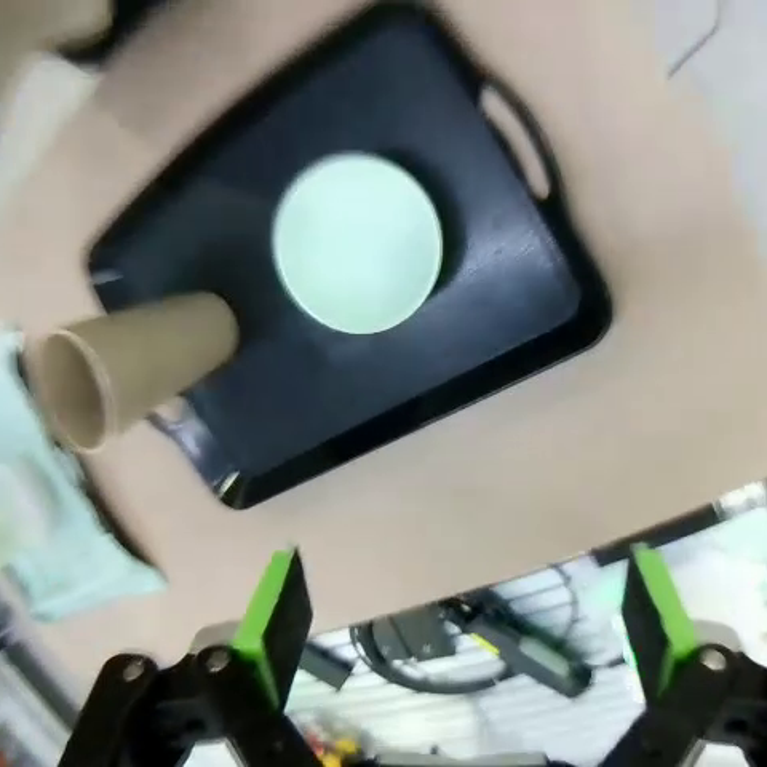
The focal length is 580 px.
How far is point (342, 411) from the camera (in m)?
0.463
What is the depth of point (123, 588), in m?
0.633
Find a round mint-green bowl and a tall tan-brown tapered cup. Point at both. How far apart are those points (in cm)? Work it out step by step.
Round mint-green bowl: at (357, 224), depth ~ 35.8 cm
Tall tan-brown tapered cup: at (104, 371), depth ~ 30.5 cm
Offset across the image ~ 17.6 cm
Depth offset = 35.8 - 30.5 = 5.3 cm
Straight-line distance = sqrt(offset across the image**2 + depth offset**2) = sqrt(17.6**2 + 5.3**2) = 18.4 cm
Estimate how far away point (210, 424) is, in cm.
50.1
